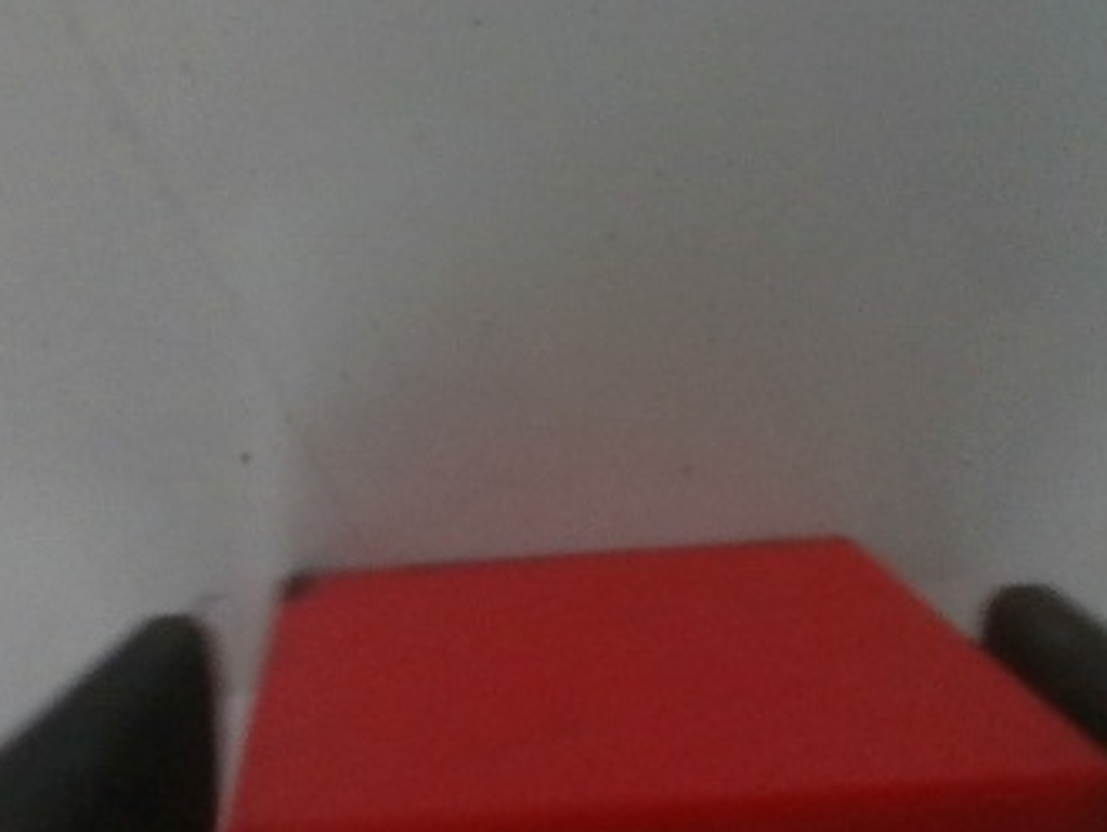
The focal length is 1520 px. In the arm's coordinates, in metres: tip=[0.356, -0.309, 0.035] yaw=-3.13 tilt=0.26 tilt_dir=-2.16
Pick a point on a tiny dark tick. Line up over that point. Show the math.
Tiny dark tick: pixel (246, 457)
Where the gripper would land: (598, 721)
Offset right in the picture: about -0.027 m
Offset up in the picture: about 0.018 m
Picture right, in the arm's axes = (cos(yaw), sin(yaw)) = (cos(-3.13), sin(-3.13)) = (-1.000, -0.012)
Picture up, in the arm's axes = (-sin(yaw), cos(yaw)) = (0.012, -1.000)
Move = offset right * picture right + offset up * picture up = -0.027 * (-1.000, -0.012) + 0.018 * (0.012, -1.000) = (0.027, -0.018) m
Goal = tip + move = (0.356, -0.309) + (0.027, -0.018) = (0.383, -0.327) m
Length of the move = sqrt(0.027^2 + (-0.018)^2) = 0.032 m
Lined up already (within 0.02 m)? 0.032 >= 0.02, so no
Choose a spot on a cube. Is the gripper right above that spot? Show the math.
Cube: pixel (672, 749)
Where the gripper would land: (598, 721)
Offset right in the picture: about 0.001 m
Offset up in the picture: about 0.007 m
Picture right, in the arm's axes = (cos(yaw), sin(yaw)) = (cos(-3.13), sin(-3.13)) = (-1.000, -0.012)
Picture up, in the arm's axes = (-sin(yaw), cos(yaw)) = (0.012, -1.000)
Move = offset right * picture right + offset up * picture up = 0.001 * (-1.000, -0.012) + 0.007 * (0.012, -1.000) = (-0.001, -0.007) m
Goal = tip + move = (0.356, -0.309) + (-0.001, -0.007) = (0.355, -0.316) m
Length of the move = sqrt((-0.001)^2 + (-0.007)^2) = 0.007 m
Lined up (within 0.02 m)? 0.007 < 0.02, so yes
